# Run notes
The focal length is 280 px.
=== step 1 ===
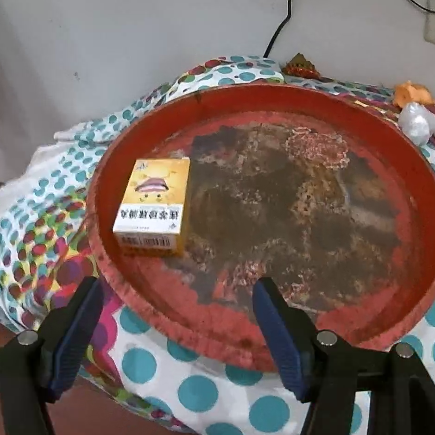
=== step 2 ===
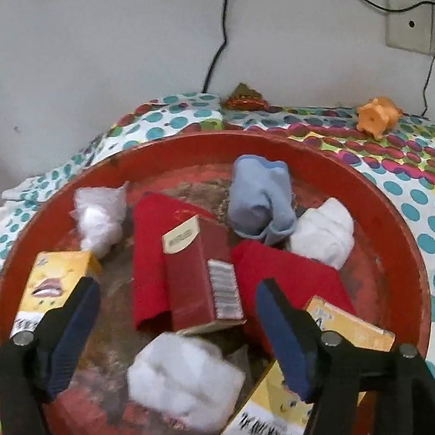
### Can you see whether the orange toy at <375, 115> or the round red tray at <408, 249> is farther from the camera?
The orange toy

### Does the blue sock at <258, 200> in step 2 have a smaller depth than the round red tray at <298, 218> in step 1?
Yes

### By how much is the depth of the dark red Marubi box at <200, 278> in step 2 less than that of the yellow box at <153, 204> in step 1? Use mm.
75 mm

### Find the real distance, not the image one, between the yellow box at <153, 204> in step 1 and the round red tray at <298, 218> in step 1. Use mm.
122 mm

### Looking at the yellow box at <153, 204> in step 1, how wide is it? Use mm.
52 mm

